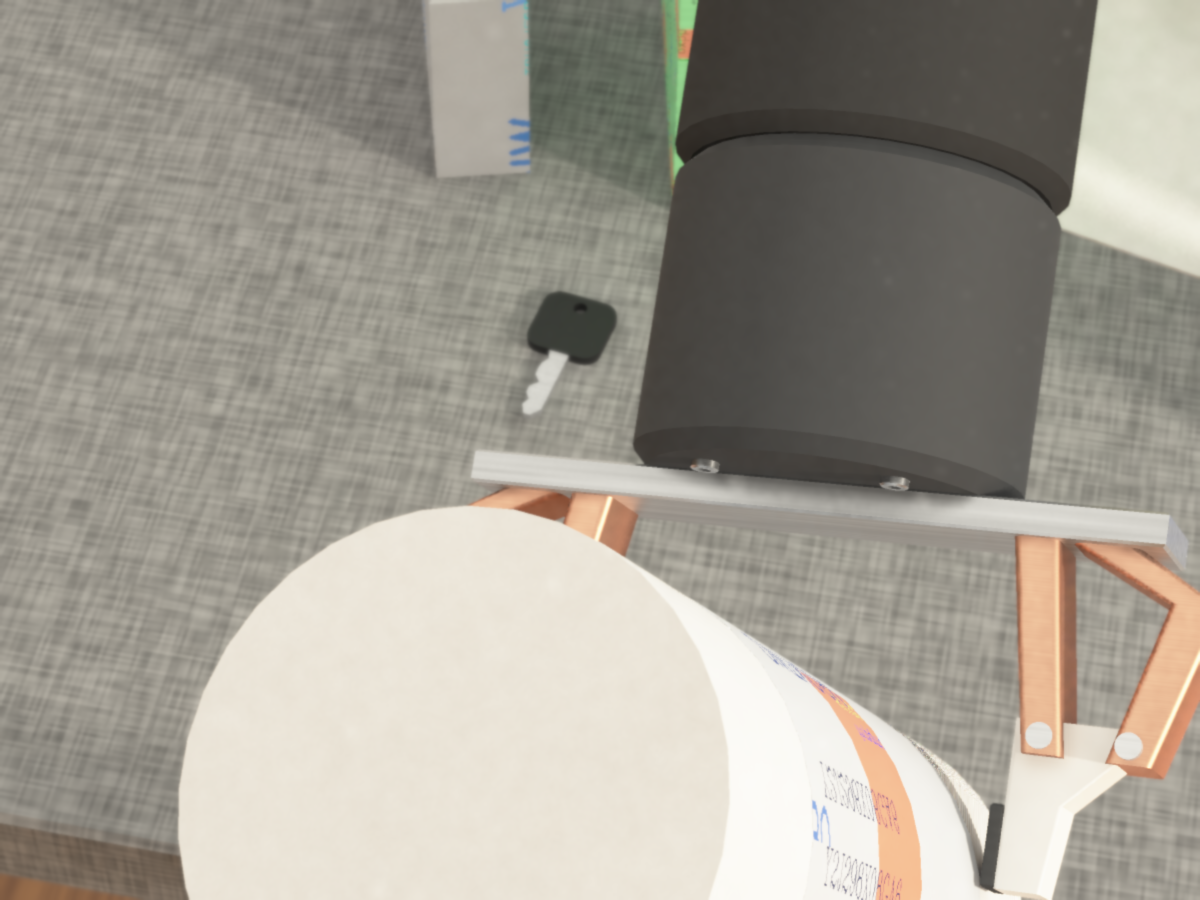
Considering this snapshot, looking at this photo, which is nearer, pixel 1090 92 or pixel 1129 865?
pixel 1129 865

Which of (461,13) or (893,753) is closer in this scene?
(893,753)

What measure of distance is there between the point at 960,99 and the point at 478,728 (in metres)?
0.18

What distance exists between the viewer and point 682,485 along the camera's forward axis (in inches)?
21.86

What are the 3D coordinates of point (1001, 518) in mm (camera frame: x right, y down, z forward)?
(68, 12, 535)

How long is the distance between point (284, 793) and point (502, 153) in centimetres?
53.5

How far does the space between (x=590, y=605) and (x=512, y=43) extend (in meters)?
0.51

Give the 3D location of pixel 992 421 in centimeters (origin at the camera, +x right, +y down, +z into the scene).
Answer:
(6.7, -0.5, 53.6)

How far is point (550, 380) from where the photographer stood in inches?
34.79

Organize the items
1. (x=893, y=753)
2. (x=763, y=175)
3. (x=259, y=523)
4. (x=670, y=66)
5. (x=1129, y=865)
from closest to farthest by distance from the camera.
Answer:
(x=893, y=753) → (x=763, y=175) → (x=1129, y=865) → (x=259, y=523) → (x=670, y=66)

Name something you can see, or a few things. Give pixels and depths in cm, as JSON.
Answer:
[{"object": "key", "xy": [565, 341], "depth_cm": 89.2}]

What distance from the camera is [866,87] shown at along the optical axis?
21.06 inches

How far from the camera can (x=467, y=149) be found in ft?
3.04

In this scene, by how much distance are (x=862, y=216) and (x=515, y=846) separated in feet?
0.55

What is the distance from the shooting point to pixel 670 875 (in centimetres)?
39.4

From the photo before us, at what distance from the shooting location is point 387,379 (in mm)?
887

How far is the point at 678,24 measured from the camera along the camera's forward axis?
878 millimetres

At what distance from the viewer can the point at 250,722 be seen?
1.368ft
